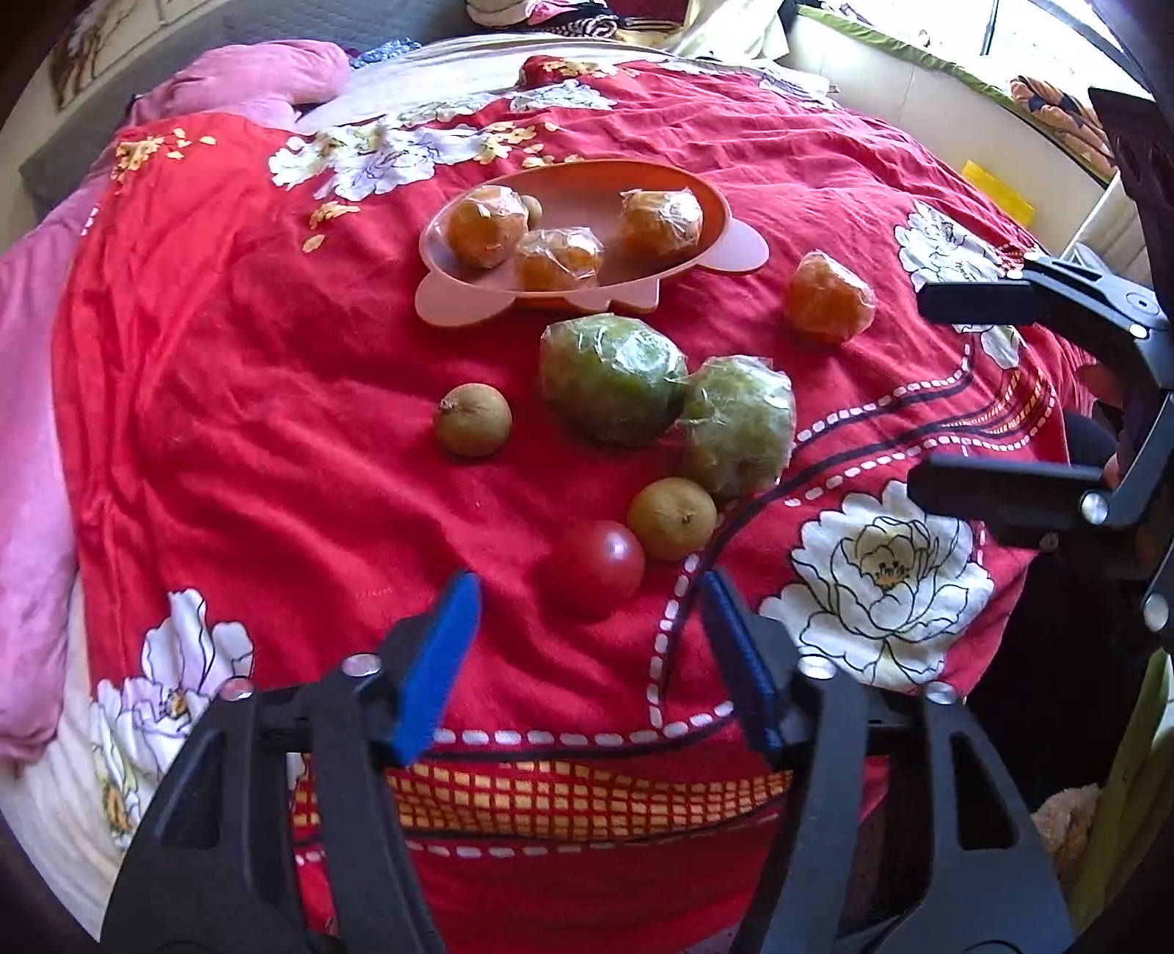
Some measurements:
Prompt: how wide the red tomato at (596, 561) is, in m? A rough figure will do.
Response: 0.03 meters

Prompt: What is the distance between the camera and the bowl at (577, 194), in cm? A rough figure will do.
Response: 23 centimeters

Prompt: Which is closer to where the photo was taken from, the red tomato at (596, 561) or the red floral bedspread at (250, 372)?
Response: the red tomato

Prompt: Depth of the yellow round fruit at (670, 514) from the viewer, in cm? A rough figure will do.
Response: 13 centimeters

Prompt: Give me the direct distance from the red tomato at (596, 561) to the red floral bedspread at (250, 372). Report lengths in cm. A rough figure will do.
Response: 19 centimeters

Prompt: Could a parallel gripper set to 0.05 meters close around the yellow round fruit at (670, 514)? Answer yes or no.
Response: yes

